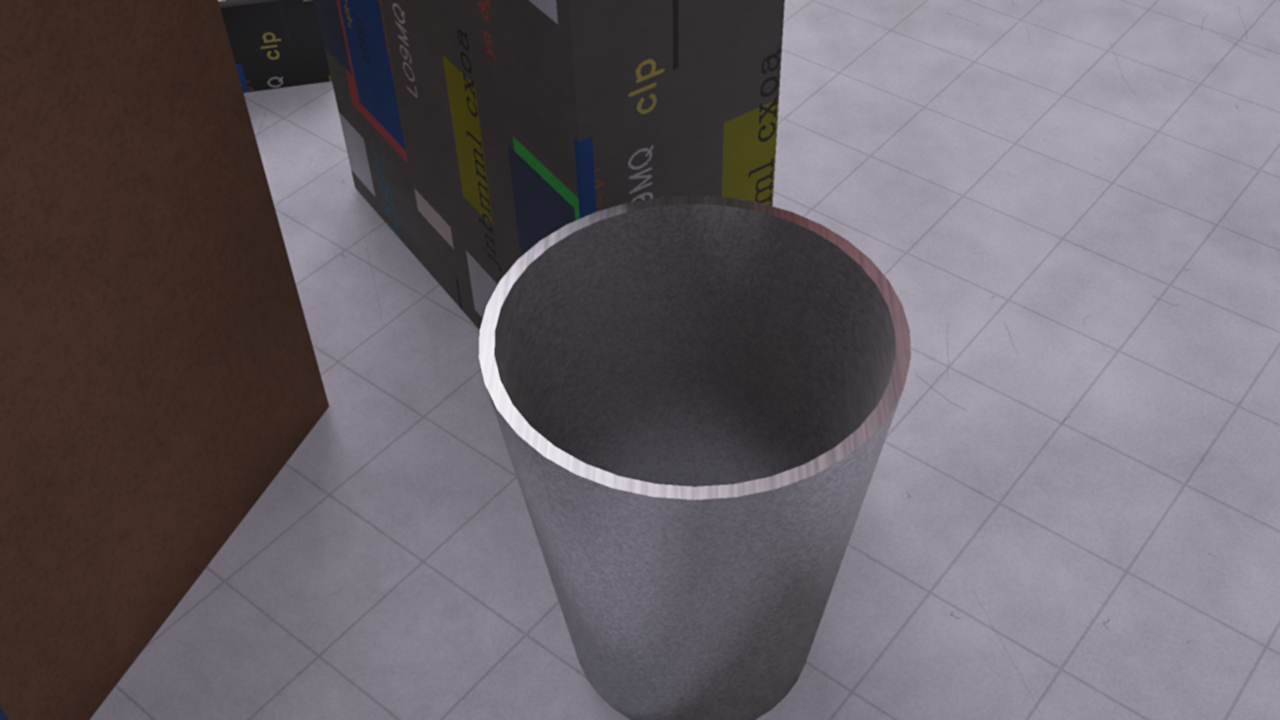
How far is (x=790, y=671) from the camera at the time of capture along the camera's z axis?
1.076 ft

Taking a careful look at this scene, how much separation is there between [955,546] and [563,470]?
0.515 feet

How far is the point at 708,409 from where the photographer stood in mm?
344

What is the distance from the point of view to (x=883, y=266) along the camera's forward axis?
1.483 feet

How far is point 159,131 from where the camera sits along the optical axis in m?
0.31

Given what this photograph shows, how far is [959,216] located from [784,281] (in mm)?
178

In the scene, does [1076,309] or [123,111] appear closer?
[123,111]

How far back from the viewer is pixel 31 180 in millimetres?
275

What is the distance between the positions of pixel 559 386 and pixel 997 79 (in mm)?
283

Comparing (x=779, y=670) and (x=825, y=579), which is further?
(x=779, y=670)

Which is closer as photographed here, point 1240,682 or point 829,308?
point 829,308

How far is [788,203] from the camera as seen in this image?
476mm

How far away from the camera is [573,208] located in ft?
1.08

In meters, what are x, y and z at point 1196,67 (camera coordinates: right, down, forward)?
(0.215, -0.113, 0.528)

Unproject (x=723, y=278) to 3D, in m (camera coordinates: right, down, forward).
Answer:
(0.019, -0.019, 0.318)

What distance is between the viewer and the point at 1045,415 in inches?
15.92

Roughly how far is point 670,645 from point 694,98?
0.13 metres
